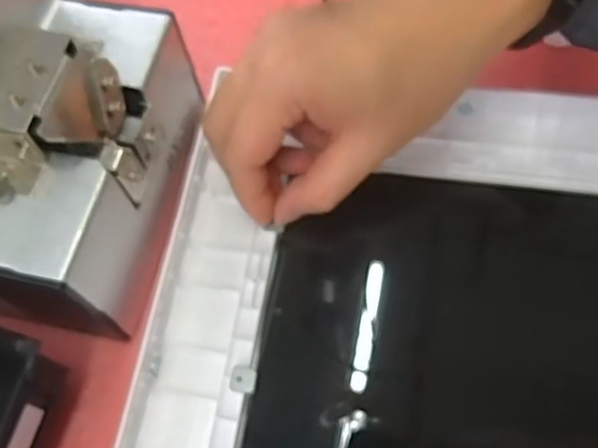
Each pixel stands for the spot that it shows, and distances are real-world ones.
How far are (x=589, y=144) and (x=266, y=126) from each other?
0.16 meters

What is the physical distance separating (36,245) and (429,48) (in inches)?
6.35

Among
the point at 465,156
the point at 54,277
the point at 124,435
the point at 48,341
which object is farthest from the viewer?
the point at 465,156

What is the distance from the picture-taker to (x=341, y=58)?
9.36 inches

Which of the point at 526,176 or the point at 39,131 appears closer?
the point at 39,131

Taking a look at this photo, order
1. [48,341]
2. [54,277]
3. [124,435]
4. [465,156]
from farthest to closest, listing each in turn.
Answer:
[465,156]
[48,341]
[124,435]
[54,277]

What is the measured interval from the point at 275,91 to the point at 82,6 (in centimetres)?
9.7

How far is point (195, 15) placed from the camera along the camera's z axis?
35.8cm

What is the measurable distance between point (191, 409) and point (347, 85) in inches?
5.78

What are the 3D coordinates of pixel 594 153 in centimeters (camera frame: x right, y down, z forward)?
(14.0, -3.4, 30.1)

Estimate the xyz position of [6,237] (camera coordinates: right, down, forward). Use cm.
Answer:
(-10.4, 0.5, 22.7)

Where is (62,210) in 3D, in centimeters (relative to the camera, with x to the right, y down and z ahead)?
(-8.5, -0.5, 23.0)

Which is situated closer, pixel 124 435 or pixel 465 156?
pixel 124 435

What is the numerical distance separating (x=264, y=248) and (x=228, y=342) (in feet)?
0.15

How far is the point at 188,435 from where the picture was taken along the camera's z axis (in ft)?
0.86

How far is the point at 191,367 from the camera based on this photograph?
27.2 centimetres

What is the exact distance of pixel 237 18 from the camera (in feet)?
1.18

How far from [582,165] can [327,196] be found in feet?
0.41

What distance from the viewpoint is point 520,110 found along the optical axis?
311mm

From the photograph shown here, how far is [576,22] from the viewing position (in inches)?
9.56

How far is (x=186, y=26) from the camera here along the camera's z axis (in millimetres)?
356

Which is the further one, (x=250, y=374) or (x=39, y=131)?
(x=250, y=374)

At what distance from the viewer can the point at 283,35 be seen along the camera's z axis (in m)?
0.24
